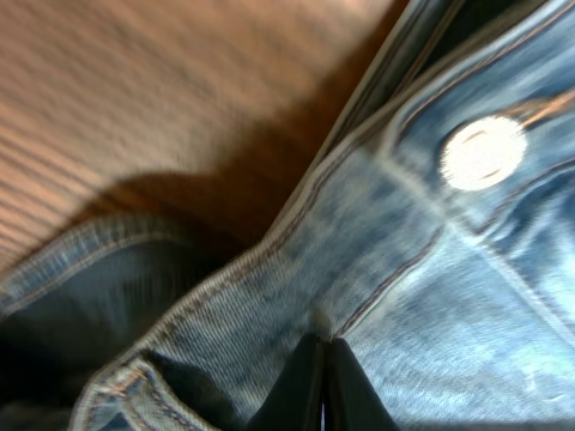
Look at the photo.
| range offset the spot at pixel column 137, row 199 behind the spot at pixel column 552, row 82 | 2.6 cm |
| the spot at pixel column 552, row 82 ↔ the spot at pixel column 209, row 345 distance | 11.5 cm |
| the spot at pixel column 189, row 111 distance from the spot at pixel column 60, row 295 | 7.3 cm |
| camera range to the spot at pixel column 209, row 345 | 10.9 cm |
| the spot at pixel column 189, row 111 observed depth | 10.7 cm |
| depth reading for the spot at pixel column 410, row 235 | 11.0 cm |
| measured distance the spot at pixel column 573, row 279 to the spot at pixel column 410, row 235 | 6.5 cm |
| the spot at pixel column 60, row 295 depth | 12.9 cm |
